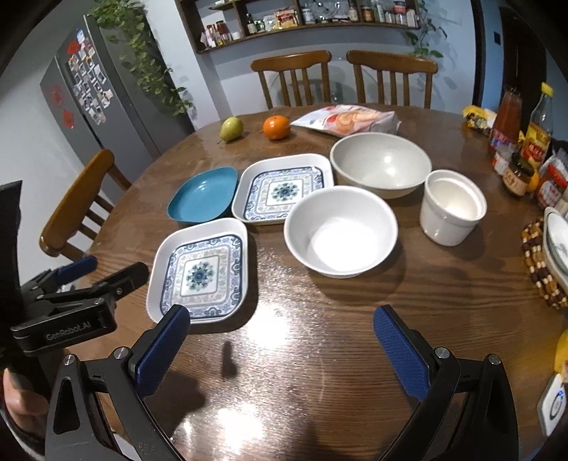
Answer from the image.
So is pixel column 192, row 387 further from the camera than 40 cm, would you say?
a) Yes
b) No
b) No
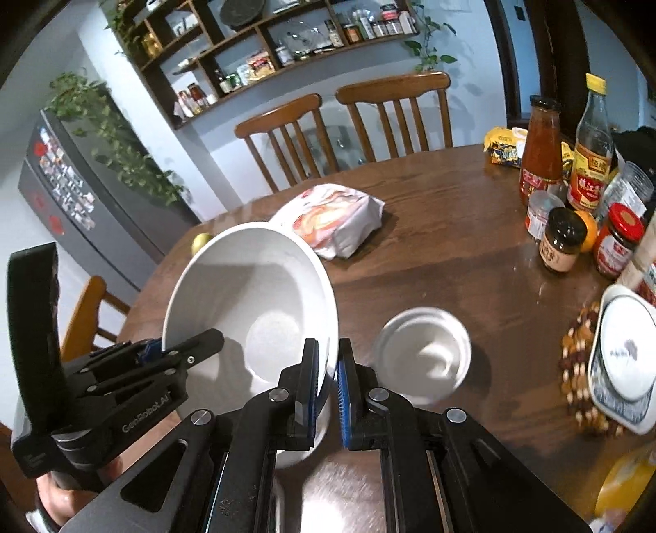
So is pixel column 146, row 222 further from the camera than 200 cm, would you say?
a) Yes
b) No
b) No
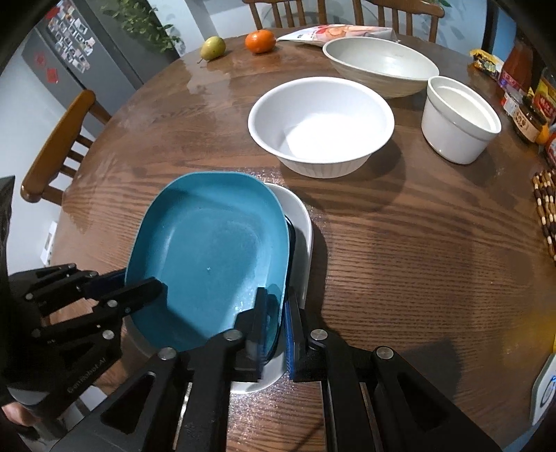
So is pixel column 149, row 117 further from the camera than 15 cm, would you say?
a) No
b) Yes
b) Yes
